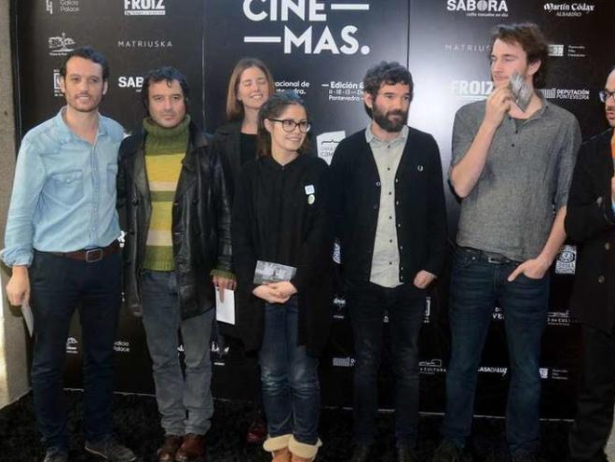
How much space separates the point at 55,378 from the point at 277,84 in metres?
1.97

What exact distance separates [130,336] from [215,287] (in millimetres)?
1282

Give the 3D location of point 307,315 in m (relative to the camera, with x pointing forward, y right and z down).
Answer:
(2.72, 0.00, 0.36)

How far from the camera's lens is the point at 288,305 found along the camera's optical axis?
2796mm

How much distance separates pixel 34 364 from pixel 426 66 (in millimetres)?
2555

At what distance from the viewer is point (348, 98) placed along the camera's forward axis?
3.64 meters

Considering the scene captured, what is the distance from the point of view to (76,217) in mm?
2886

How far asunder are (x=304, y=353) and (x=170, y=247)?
0.80 m

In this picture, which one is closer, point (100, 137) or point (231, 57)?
point (100, 137)

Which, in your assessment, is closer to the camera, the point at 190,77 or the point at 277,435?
the point at 277,435

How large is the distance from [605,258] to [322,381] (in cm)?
192

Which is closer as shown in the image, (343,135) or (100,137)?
(100,137)

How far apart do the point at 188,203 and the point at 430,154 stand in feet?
3.72

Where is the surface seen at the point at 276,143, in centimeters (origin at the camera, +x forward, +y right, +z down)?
(275, -14, -38)

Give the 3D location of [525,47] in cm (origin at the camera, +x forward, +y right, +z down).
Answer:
(274, 96, -81)

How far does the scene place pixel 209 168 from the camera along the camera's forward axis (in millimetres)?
2947

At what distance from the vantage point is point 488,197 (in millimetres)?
2815

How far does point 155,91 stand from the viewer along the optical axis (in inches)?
112

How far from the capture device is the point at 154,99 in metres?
2.87

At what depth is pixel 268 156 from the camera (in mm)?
2789

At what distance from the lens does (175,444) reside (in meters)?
3.17
